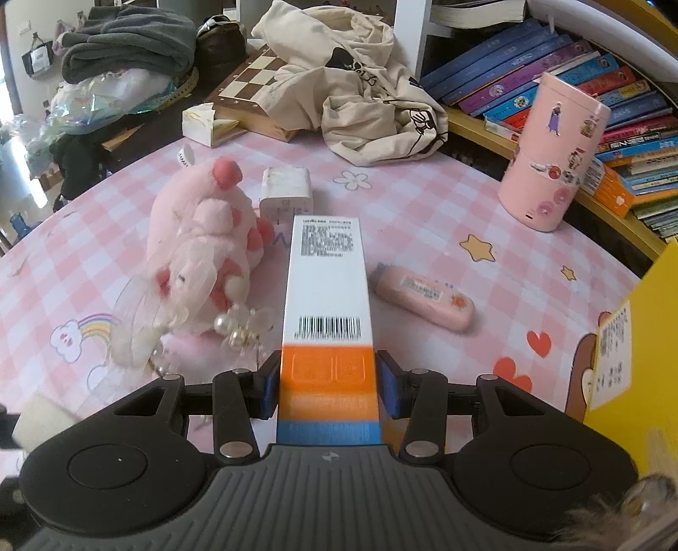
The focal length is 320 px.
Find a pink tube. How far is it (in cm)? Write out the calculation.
Position in the image: (424, 299)
Opposite edges: (414, 314), (431, 278)
Size in pixels = √((431 - 414)² + (314 - 278)²) = 40 px
Real size ≈ 2.7 cm
Distance = focal length · real size / size in pixels = 320 · 2.7 / 40 = 21.6 cm
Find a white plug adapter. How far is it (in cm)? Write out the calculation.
Position in the image: (286, 191)
Opposite edges: (260, 197), (311, 191)
Size in pixels = √((311 - 260)² + (197 - 191)²) = 51 px
Real size ≈ 4.2 cm
Distance = focal length · real size / size in pixels = 320 · 4.2 / 51 = 26.4 cm
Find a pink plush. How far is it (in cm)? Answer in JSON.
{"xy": [199, 246], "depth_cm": 16.0}
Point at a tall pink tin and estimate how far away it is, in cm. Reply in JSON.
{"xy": [551, 157], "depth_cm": 23.2}
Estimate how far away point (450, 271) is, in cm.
24.1
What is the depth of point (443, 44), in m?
0.350
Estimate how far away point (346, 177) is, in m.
0.317
